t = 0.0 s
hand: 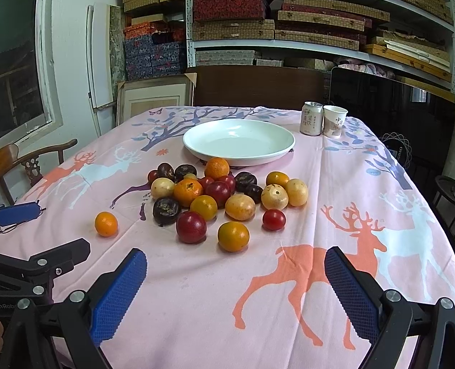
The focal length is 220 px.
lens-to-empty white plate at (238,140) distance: 22 in.
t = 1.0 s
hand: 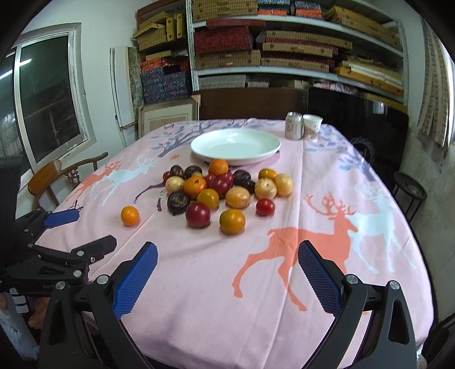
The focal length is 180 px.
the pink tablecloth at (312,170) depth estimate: 15 in.
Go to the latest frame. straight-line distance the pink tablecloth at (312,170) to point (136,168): 19 in.
